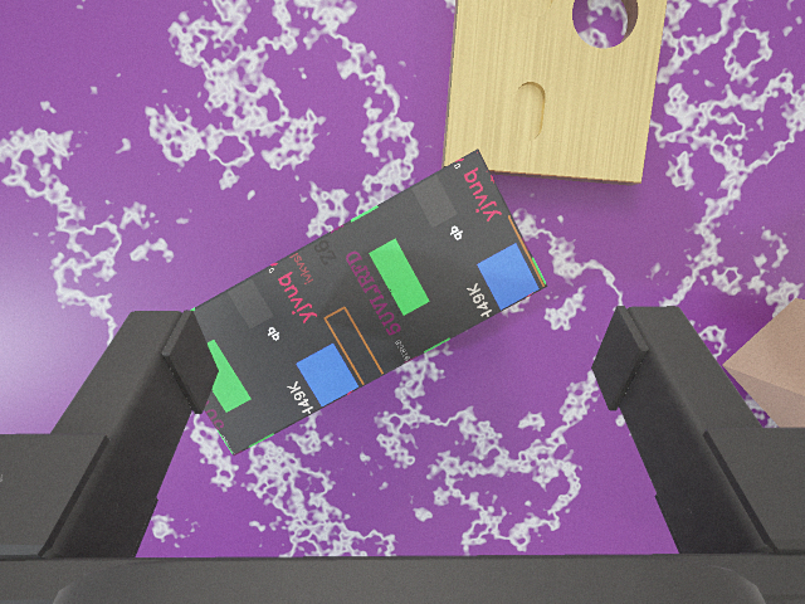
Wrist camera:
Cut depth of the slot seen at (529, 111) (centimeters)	0.4
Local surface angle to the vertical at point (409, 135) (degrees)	90
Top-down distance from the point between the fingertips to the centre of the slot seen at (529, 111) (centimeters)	10.4
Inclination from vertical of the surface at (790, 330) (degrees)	0
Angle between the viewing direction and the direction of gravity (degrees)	8
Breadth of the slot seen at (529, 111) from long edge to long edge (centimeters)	1.4
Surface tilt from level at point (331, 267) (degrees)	0
